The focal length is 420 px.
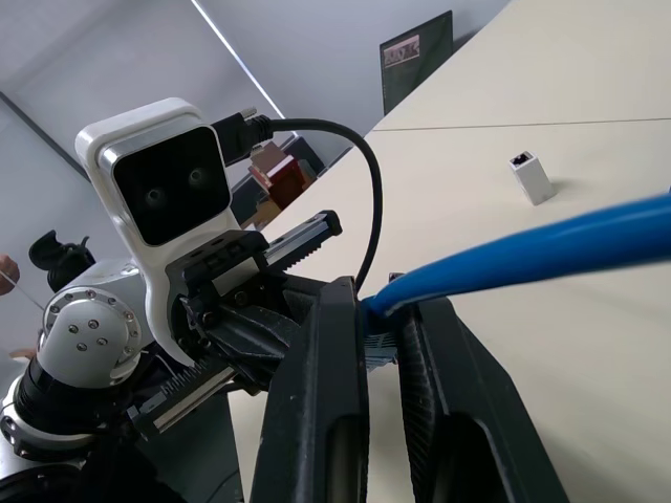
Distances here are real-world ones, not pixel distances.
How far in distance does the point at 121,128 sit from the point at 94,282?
0.363ft

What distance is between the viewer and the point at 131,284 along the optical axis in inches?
8.58

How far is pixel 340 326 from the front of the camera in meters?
0.07

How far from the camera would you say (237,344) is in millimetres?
131

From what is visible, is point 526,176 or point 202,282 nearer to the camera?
point 202,282

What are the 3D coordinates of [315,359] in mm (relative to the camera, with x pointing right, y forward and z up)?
(-3, 67, -17)

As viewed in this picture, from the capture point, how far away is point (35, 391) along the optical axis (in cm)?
23.5

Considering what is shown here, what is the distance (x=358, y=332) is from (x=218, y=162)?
0.362ft

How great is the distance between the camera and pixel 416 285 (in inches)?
2.55

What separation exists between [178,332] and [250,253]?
0.152 ft

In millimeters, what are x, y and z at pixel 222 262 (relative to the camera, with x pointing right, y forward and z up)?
(-40, 151, -2)

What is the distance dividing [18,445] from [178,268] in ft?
0.62

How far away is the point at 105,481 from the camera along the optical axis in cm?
26.2

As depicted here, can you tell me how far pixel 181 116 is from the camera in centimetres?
14.7

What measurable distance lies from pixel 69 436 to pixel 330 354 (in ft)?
0.84

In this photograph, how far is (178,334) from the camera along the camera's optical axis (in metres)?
0.17

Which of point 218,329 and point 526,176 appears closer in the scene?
point 218,329

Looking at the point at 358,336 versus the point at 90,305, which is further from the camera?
the point at 90,305

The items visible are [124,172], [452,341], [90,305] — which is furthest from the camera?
[90,305]

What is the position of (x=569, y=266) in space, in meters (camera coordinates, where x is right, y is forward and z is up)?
(0.026, 0.045, -0.001)

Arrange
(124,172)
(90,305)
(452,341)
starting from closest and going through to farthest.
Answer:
(452,341) < (124,172) < (90,305)

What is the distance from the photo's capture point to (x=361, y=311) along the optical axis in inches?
3.09
